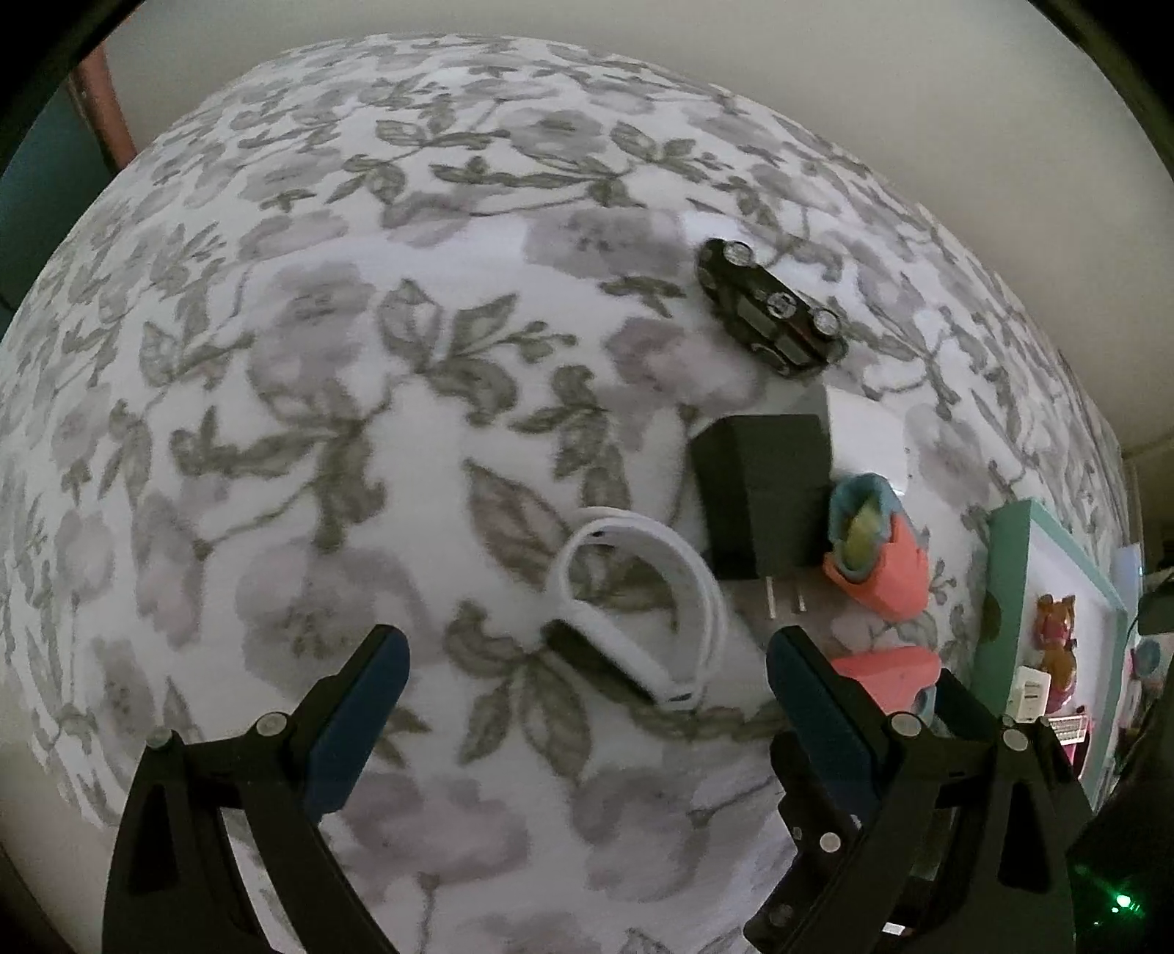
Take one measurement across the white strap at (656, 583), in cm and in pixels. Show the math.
Actual size ≈ 4.1 cm
Edge pixels: (601, 651), (689, 545)
Size in the image = √((689 − 601)² + (651 − 545)²) = 138 px
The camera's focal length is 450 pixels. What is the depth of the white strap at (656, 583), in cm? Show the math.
Distance from the camera = focal length × actual size / size in the image = 450 × 4.1 / 138 = 13.4 cm
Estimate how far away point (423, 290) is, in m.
0.159
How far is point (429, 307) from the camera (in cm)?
15.8
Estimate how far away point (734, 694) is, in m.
0.141
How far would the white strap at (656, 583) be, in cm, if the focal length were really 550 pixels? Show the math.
Distance from the camera = focal length × actual size / size in the image = 550 × 4.1 / 138 = 16.3 cm
